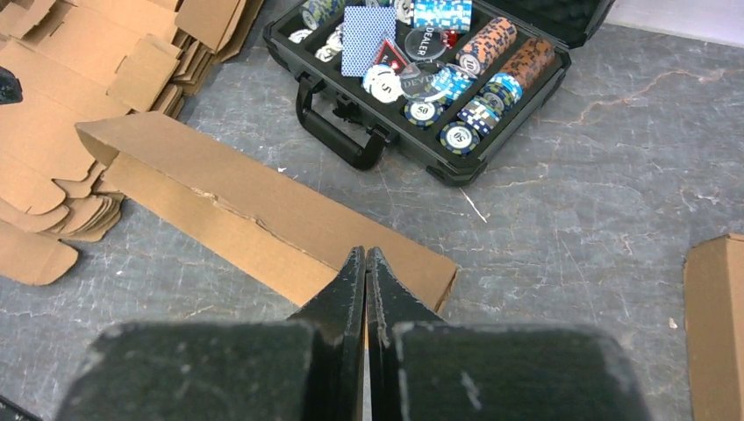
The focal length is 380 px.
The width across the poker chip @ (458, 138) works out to 0.039 m.
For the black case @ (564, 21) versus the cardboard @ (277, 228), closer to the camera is the cardboard.
